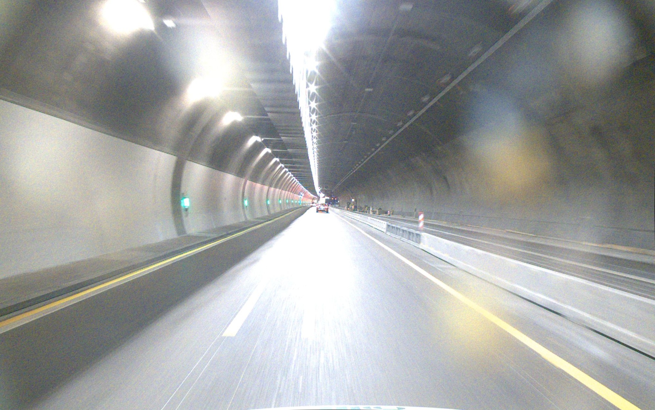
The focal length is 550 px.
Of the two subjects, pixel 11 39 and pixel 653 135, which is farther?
pixel 653 135

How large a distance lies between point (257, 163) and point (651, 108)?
31.1 meters

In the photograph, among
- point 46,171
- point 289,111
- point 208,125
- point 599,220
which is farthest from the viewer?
point 289,111

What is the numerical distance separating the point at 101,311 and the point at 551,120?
20209mm

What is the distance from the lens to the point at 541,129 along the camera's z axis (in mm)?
24364

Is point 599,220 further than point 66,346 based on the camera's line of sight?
Yes

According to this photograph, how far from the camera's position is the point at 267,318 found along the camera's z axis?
7183mm

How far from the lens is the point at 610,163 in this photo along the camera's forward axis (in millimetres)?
20495

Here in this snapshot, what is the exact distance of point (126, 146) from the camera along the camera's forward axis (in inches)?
627

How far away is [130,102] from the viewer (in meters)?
14.8

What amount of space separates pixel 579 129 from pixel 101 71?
56.7 feet

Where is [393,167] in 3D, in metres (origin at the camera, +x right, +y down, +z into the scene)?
(7.28, -3.85, 65.67)

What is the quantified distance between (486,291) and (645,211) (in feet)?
39.5

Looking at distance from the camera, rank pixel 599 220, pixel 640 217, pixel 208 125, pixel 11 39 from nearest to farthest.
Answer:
pixel 11 39 < pixel 640 217 < pixel 599 220 < pixel 208 125

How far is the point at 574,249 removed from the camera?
19.0 metres

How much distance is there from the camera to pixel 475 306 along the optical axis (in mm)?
8145

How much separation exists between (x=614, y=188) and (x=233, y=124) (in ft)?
56.1

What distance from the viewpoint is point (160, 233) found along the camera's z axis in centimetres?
1926

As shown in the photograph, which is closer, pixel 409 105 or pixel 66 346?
pixel 66 346

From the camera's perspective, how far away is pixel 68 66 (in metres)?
11.1

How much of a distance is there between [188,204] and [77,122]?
1169 cm

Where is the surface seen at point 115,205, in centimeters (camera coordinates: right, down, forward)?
(-613, 11, 1555)

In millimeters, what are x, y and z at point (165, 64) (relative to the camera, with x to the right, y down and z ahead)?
(-4625, -3599, 15203)
